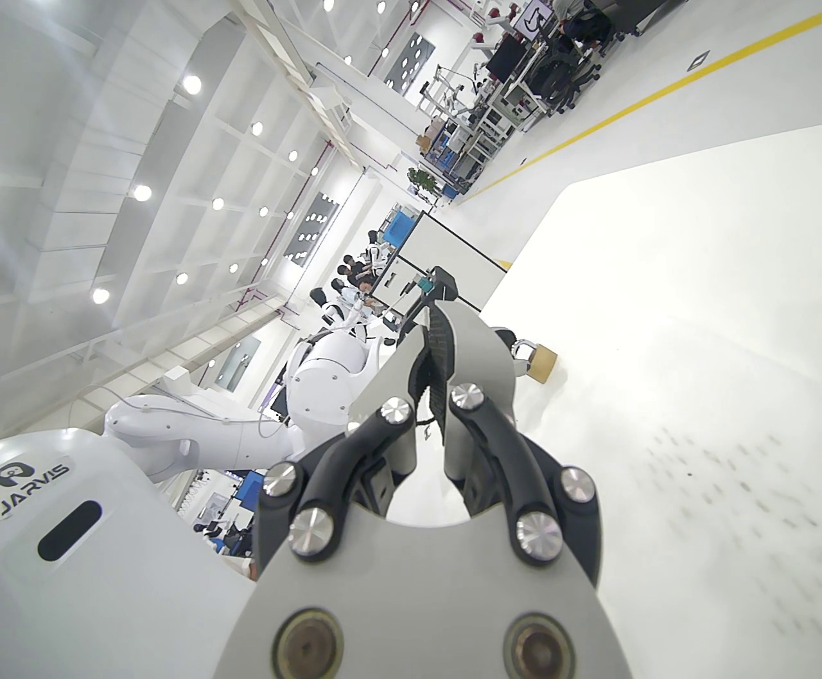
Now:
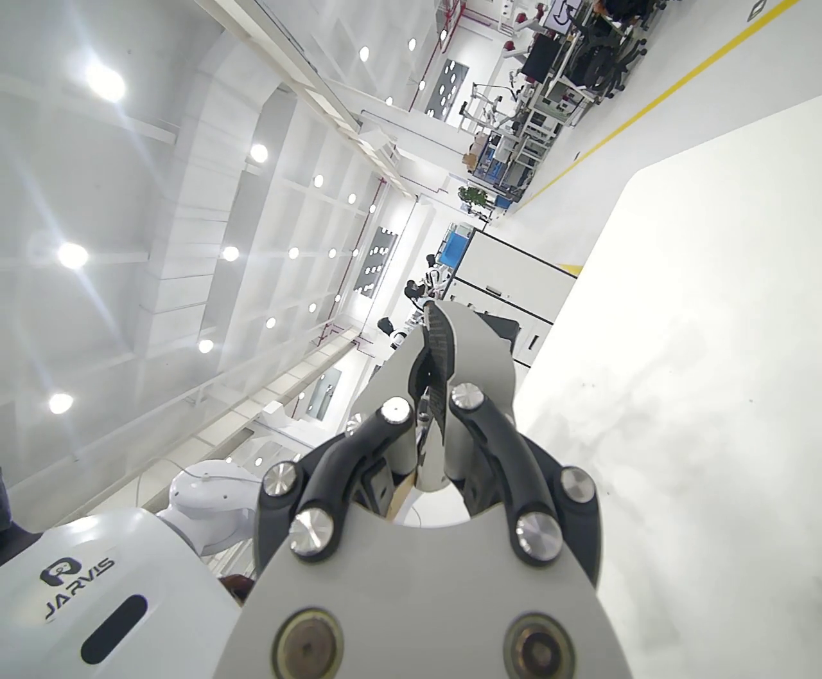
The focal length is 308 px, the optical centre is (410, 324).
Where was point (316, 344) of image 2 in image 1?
[234, 309]
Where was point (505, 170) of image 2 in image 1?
[456, 160]
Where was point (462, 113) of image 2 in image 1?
[423, 92]
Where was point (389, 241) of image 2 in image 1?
[329, 209]
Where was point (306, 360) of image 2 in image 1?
[221, 325]
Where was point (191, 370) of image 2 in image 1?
[80, 322]
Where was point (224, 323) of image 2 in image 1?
[125, 272]
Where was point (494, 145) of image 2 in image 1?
[449, 133]
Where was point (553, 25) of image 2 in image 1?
[522, 29]
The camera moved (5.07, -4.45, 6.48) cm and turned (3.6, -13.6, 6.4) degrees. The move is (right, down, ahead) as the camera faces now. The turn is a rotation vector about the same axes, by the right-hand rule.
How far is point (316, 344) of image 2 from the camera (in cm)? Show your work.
Same point in image 1: (234, 309)
Lens distortion: small
Corrected for the turn = (234, 309) rotated by (-3.6, 13.6, -6.4) degrees = (321, 343)
Shift in x = 321 - 316 = 5 px, too small to triangulate
Depth ~ 682.6 cm
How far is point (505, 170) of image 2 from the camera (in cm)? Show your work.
Same point in image 1: (456, 160)
Lens distortion: small
Corrected for the turn = (456, 160) rotated by (-3.6, 13.6, -6.4) degrees = (513, 167)
Shift in x = 513 - 505 = 8 px, too small to triangulate
Depth ~ 556.8 cm
